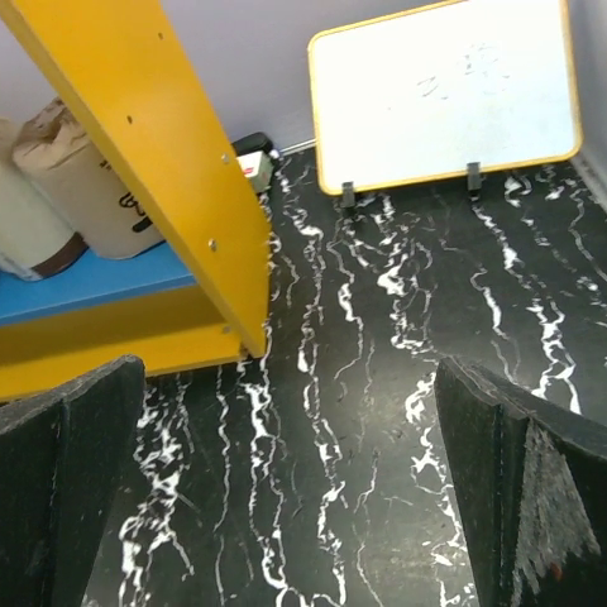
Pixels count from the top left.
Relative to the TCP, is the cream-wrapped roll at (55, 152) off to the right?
No.
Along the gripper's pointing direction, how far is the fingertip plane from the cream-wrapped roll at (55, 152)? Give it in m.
0.244 m.
